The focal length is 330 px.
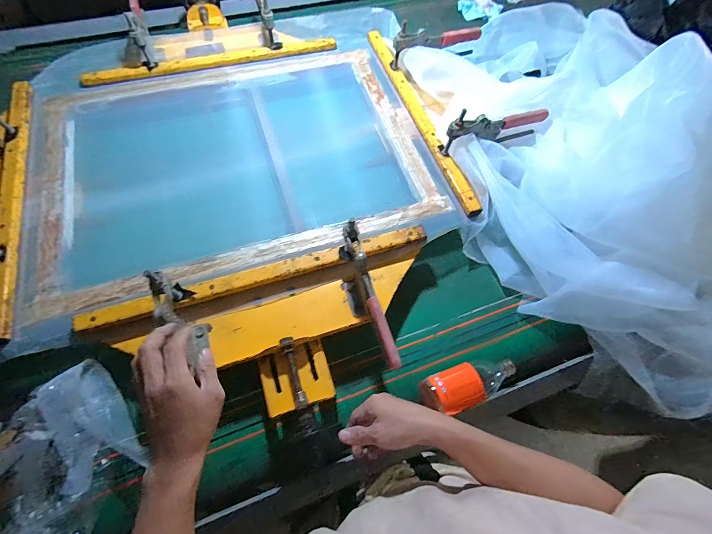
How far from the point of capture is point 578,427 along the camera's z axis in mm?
1098

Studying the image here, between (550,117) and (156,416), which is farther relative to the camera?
(550,117)

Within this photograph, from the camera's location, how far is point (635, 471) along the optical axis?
100.0cm

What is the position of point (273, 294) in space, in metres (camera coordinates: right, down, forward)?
(-0.146, 0.049, 0.580)

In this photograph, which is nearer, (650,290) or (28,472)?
(28,472)

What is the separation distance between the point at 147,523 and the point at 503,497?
14.17 inches

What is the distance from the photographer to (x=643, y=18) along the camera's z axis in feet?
2.909

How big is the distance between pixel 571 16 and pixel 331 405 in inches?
43.16

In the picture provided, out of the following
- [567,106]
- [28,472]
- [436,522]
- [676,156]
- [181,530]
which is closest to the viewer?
[181,530]

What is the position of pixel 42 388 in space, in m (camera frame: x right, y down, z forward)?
(-0.469, 0.182, 0.493)

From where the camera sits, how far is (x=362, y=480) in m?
0.524

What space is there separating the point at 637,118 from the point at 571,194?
165 millimetres

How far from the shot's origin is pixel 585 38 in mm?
785

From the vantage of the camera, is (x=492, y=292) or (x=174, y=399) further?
(x=492, y=292)

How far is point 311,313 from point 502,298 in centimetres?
38.9

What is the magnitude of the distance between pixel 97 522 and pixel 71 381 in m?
0.206

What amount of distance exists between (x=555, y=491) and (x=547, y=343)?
32.3cm

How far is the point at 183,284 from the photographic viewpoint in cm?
54.6

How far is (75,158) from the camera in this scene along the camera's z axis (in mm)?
685

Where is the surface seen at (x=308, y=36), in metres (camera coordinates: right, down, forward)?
(-0.122, -0.595, 0.851)

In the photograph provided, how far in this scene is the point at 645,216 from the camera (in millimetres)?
564

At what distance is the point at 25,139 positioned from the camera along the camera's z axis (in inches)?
26.00

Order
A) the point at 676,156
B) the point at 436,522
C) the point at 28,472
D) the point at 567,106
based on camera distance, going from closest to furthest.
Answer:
the point at 436,522
the point at 28,472
the point at 676,156
the point at 567,106
